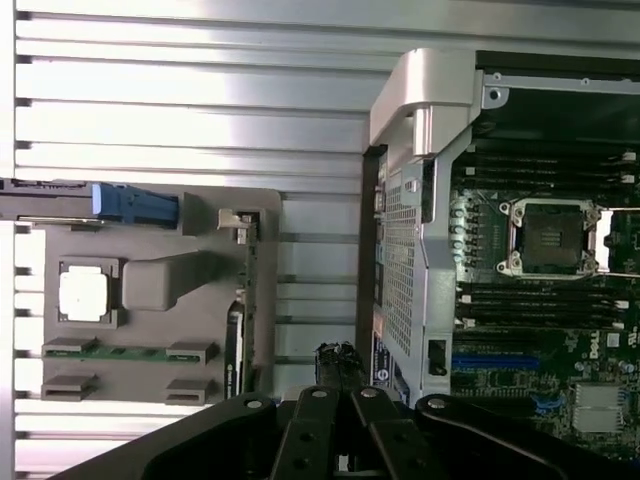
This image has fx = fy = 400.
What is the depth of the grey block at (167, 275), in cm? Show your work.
Actual size ≈ 3.0 cm
Edge pixels: (165, 257), (172, 306)
Size in pixels = √((172 − 165)² + (306 − 257)²) = 49 px
Depth = focal length × actual size / size in pixels = 400 × 3.0 / 49 = 24.5 cm
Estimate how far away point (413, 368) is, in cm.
23.3
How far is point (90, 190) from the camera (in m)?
0.220
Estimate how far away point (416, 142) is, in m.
0.222
